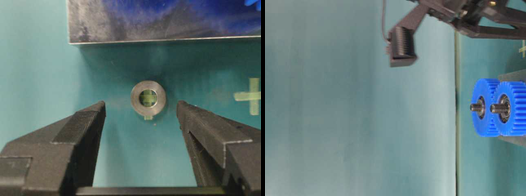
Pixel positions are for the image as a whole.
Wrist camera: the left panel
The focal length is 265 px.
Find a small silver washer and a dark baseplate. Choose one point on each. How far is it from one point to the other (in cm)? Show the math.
Small silver washer: pixel (147, 98), depth ≈ 17.8 cm
Dark baseplate: pixel (163, 20), depth ≈ 15.1 cm
Gap in the image plane ≈ 4.4 cm
Depth gap = 17.8 − 15.1 = 2.7 cm
Distance = √(gap in the image plane² + depth gap²) = √(4.4² + 2.7²) = 5.2 cm
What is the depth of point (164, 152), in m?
0.18
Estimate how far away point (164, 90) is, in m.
0.17
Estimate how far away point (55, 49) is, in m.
0.18
